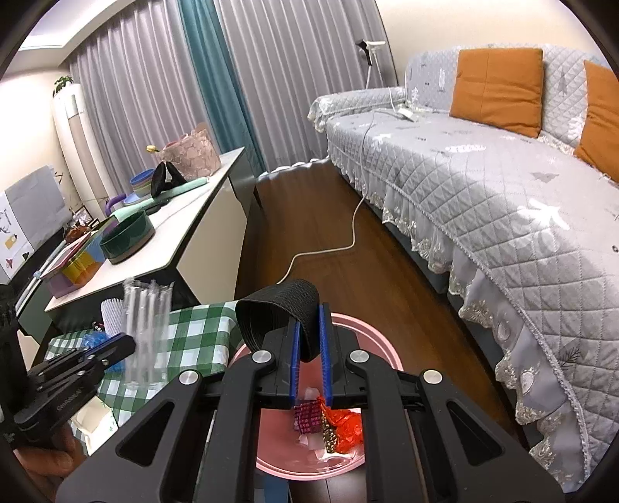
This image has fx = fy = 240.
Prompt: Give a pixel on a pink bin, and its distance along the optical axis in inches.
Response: x=371, y=333, 12.2in

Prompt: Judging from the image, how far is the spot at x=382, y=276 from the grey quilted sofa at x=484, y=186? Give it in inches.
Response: 19.5in.

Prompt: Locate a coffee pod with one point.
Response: Coffee pod not visible.

